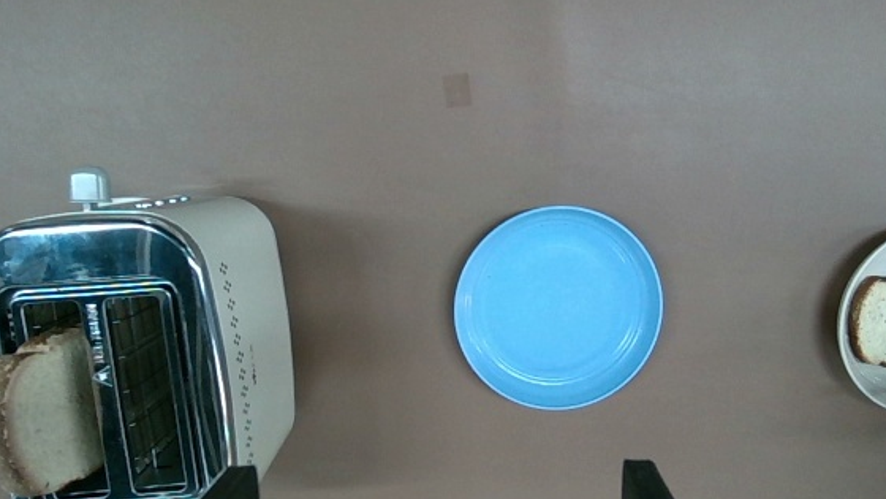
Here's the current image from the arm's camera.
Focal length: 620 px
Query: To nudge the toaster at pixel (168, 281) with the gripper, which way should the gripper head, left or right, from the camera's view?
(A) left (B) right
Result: (A)
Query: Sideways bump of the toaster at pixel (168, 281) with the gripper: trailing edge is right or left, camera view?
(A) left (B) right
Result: (B)
